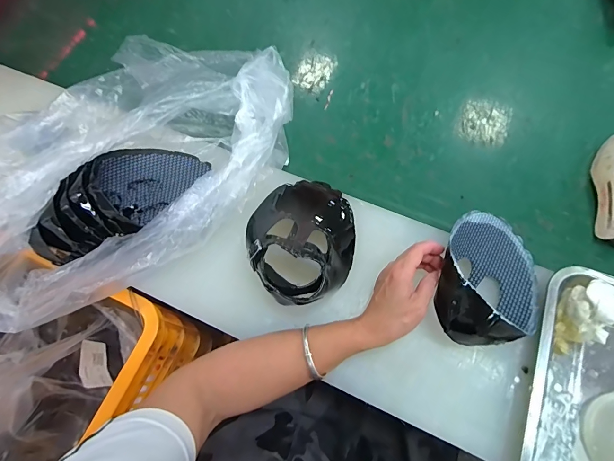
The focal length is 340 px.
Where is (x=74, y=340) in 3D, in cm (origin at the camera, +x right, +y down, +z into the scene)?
(-36.3, 17.2, 53.3)

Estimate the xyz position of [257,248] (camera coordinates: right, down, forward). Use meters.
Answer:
(-0.057, 0.020, 0.393)

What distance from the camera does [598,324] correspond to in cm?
37.9

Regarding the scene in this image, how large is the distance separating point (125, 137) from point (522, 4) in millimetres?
802

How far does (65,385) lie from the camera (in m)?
0.509

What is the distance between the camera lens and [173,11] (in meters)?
0.711

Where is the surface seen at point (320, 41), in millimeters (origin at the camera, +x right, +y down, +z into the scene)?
(28, -381, 688)

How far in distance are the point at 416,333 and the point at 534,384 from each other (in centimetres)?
13.4

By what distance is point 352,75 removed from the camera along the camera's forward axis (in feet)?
2.118

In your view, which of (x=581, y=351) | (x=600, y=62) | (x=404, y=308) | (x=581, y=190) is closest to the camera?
(x=404, y=308)

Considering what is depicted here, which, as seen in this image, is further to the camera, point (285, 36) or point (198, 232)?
point (285, 36)

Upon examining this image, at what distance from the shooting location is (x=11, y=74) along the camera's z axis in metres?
0.636

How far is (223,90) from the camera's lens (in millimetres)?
517

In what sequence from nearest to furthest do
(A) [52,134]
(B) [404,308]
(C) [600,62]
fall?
1. (B) [404,308]
2. (A) [52,134]
3. (C) [600,62]

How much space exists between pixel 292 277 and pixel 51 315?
283 millimetres

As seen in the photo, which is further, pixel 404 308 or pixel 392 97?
pixel 392 97

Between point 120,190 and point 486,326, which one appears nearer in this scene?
point 486,326

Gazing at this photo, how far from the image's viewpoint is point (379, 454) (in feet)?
1.626

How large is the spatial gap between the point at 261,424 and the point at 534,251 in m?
0.464

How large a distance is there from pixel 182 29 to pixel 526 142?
69.0 cm

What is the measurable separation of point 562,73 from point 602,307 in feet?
1.589

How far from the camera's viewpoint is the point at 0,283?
46.9cm

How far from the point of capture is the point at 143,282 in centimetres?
44.1
